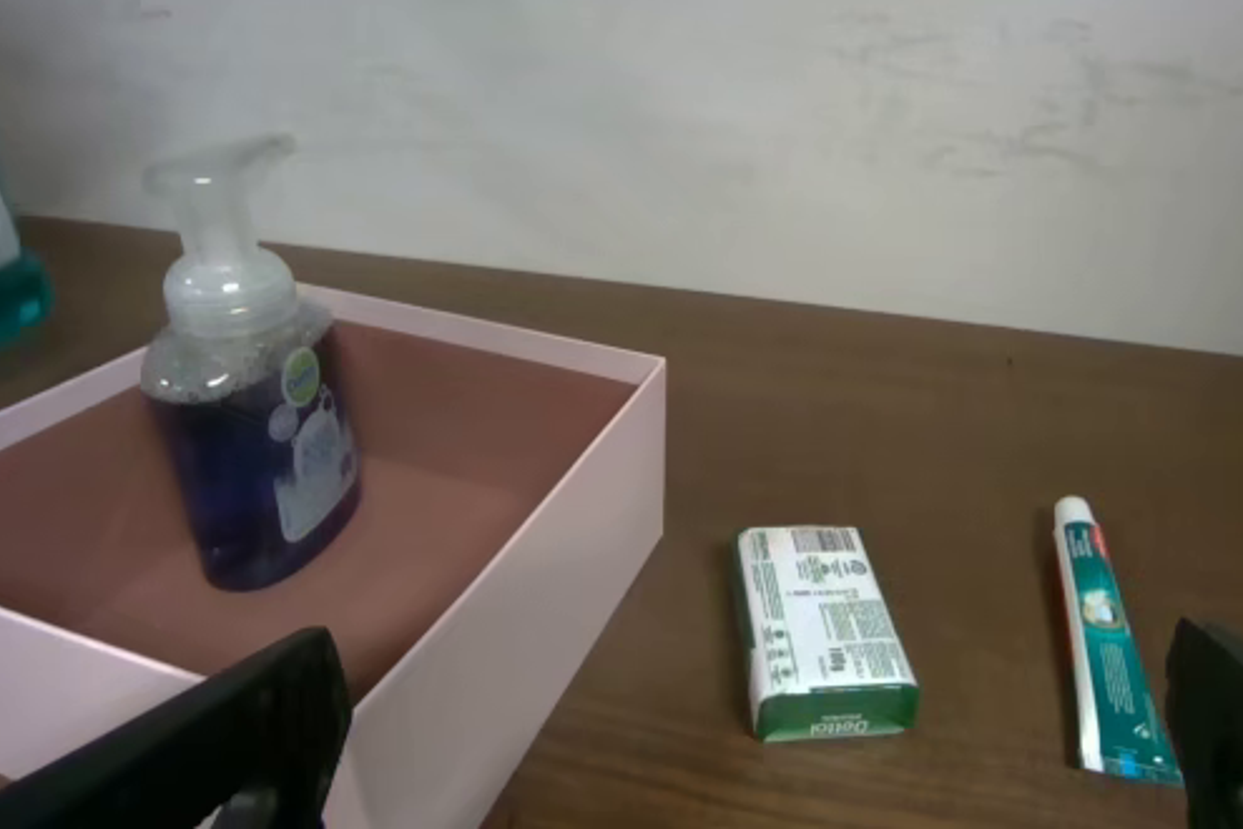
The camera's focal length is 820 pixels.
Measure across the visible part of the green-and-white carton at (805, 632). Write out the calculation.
Real size ≈ 5.3 cm
Edges: (748, 639), (890, 622)
Size in the image = √((890 − 748)² + (639 − 622)²) = 143 px
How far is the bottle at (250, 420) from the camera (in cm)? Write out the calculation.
Real size ≈ 16.9 cm
Edges: (193, 154), (284, 577)
Size in the image = √((284 − 193)² + (577 − 154)²) = 433 px
Distance = focal length × real size / size in the image = 820 × 16.9 / 433 = 32.0 cm
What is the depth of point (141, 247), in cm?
65.1
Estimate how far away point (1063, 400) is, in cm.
52.1
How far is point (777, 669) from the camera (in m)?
0.280
